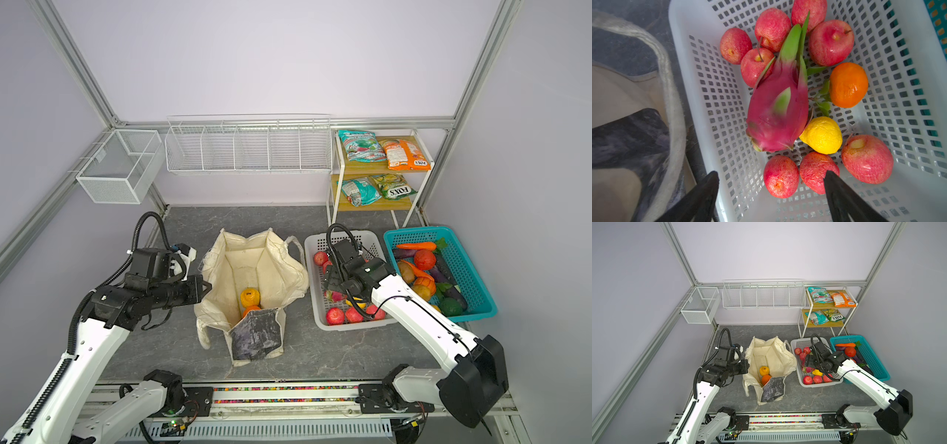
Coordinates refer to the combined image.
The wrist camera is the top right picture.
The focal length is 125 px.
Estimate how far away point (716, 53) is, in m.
0.21
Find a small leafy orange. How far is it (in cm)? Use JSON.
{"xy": [848, 84], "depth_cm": 16.4}
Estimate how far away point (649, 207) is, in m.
0.10
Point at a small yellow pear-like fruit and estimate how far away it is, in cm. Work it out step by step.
Position in the image: (822, 135)
Opposite edges: (814, 149), (834, 121)
Apparent size = √((834 - 814)² + (149 - 121)²) = 34 px
Physical size ≈ 4.9 cm
Depth = focal length · physical size / apparent size = 125 · 4.9 / 34 = 18.0 cm
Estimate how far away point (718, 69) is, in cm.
20.5
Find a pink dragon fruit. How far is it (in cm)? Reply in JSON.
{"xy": [778, 111], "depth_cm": 14.2}
